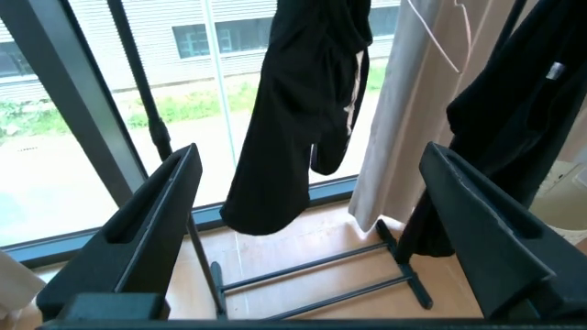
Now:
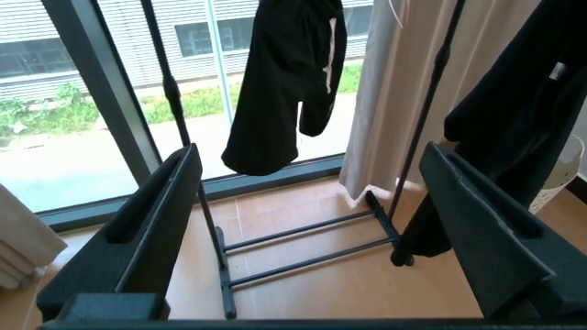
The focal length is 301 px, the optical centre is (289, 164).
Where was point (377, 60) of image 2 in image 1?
[399, 88]
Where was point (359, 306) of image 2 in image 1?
out of view
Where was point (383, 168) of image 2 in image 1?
[398, 199]
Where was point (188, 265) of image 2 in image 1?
[181, 305]
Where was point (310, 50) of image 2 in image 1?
[330, 88]
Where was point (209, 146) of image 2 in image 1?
[207, 171]
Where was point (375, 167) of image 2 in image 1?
[389, 197]
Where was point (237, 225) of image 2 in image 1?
[236, 258]
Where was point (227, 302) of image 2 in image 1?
out of view
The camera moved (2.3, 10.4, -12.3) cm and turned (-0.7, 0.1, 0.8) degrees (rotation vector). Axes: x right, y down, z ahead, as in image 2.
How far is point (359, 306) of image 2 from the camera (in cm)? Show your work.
In image 1: out of view, so can't triangulate
Depth ≈ 112.8 cm
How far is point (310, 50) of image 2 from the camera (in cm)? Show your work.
In image 1: (330, 88)
Lens distortion: small
With the camera's turn undone = (330, 88) rotated by (0.7, -0.1, -0.8) degrees = (329, 84)
Disparity in y = 84 − 50 = 34 px
Pixels from centre = 84 − 164 = -80 px
Depth = (focal length × move down − pixels from centre × move ahead) / disparity = (301 × 10.4 − (-80) × (-12.3)) / 34 = (3130.4 − 984) / 34 = 2146.4 / 34 = 63.1 cm
